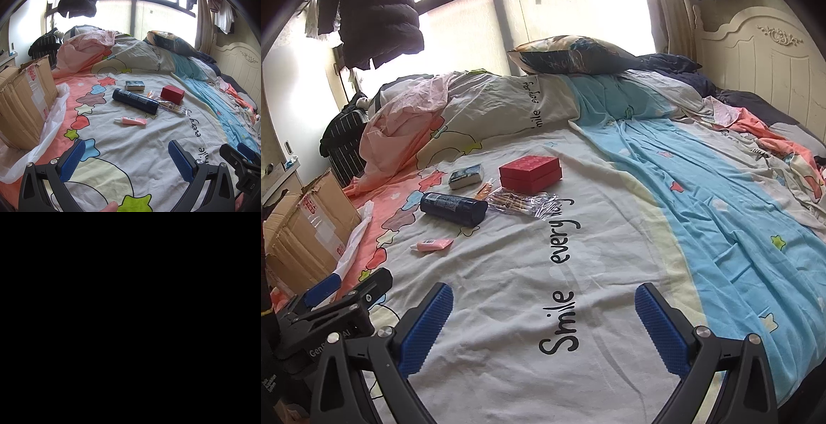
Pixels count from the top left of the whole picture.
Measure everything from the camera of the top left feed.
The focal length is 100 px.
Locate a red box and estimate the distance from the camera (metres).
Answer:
(173, 94), 0.283 metres

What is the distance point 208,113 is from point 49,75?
0.550 m

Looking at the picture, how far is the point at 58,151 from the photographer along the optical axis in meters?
0.166

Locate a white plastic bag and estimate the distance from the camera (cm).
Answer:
(53, 117), 17.7 cm

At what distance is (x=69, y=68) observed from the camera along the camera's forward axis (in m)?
0.421

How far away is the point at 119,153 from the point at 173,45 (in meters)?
0.694

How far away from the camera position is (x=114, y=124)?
0.758ft

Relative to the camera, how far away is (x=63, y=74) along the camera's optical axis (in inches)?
16.56

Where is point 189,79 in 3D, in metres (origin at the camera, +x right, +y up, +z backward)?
(0.362, 0.185, -0.475)

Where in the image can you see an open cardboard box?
[24, 100]

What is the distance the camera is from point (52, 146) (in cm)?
17.2

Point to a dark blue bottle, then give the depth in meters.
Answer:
(135, 100), 0.266 meters

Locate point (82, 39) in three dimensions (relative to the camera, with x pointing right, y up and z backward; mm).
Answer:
(-239, 387, -393)

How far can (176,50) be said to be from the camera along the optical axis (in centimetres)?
53.7

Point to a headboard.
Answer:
[236, 65]

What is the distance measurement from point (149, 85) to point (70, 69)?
399 mm

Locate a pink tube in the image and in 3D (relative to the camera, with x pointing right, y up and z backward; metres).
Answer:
[132, 120], at (0.013, -0.021, -0.229)

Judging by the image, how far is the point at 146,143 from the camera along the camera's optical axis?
0.196 meters

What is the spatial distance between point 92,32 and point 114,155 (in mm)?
616

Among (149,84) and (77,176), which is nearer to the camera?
(77,176)

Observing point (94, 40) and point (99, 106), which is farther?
point (94, 40)

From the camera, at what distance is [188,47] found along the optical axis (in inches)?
18.97
